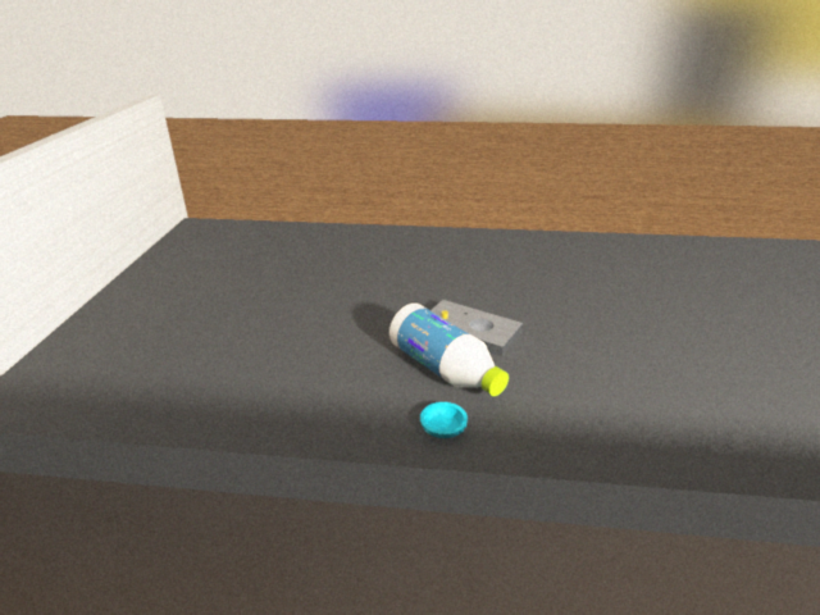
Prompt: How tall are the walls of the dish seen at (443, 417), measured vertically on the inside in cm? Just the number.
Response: 1.1

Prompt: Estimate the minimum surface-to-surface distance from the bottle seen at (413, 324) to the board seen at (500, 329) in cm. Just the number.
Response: 1.2

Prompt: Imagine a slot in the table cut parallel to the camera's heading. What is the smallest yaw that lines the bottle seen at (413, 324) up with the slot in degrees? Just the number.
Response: 39

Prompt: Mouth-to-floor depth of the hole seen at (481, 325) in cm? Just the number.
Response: 0.9

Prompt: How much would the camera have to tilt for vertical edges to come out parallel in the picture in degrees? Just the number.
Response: 31

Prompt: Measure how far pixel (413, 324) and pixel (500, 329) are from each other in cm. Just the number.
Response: 12.9

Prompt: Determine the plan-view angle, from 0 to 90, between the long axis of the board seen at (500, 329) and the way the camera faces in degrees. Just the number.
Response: 57

